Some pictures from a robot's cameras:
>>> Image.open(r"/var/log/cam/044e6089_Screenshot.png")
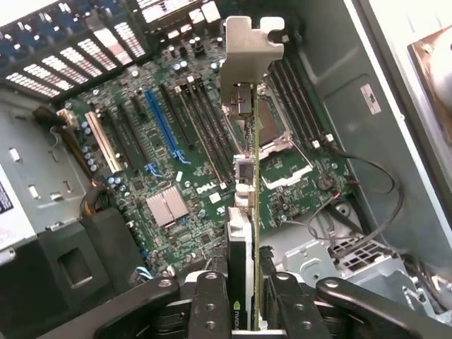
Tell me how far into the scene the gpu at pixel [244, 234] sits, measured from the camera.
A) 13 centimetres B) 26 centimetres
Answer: A)
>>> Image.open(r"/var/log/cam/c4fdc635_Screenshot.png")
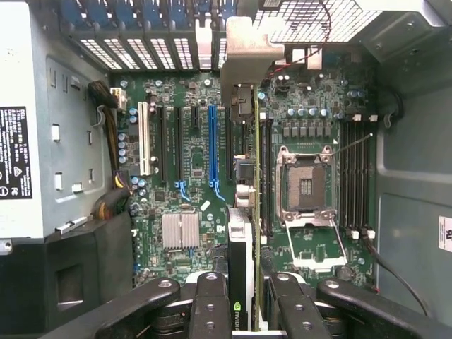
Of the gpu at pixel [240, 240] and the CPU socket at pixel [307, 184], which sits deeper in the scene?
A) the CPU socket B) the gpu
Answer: A)
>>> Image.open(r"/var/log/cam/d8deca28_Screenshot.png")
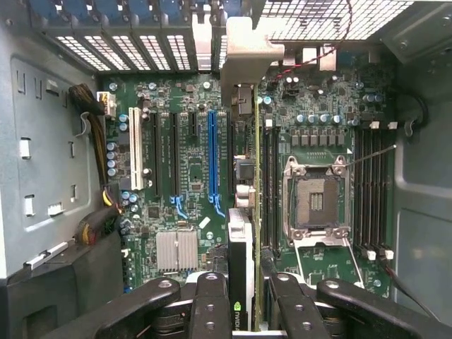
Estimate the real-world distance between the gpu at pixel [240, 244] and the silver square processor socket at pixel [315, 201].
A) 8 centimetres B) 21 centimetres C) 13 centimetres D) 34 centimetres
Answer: B)
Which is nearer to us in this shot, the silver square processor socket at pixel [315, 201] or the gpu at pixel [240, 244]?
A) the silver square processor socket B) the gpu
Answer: B)
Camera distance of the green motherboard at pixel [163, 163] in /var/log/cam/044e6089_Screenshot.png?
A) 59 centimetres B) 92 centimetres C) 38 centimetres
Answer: C)
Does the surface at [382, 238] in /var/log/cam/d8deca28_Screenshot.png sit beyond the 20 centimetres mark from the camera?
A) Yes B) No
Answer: A)
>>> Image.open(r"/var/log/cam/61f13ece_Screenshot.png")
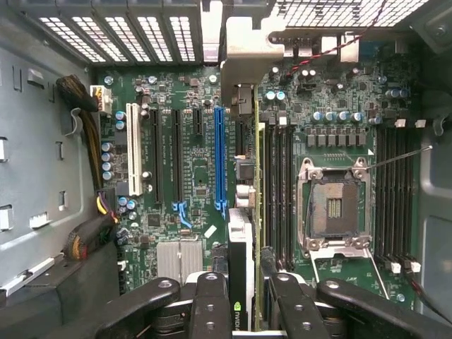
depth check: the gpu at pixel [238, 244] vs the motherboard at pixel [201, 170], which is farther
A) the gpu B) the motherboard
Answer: B)
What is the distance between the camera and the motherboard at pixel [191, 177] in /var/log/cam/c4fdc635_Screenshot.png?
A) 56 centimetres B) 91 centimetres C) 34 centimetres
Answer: C)
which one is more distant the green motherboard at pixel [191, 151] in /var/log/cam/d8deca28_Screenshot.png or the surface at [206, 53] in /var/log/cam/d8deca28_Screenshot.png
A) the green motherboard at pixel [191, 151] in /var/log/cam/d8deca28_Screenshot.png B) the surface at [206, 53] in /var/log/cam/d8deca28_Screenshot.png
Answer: A)
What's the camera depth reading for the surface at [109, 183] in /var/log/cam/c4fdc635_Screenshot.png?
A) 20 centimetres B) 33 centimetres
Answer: B)
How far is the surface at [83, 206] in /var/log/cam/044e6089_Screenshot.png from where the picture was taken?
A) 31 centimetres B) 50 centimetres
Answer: A)
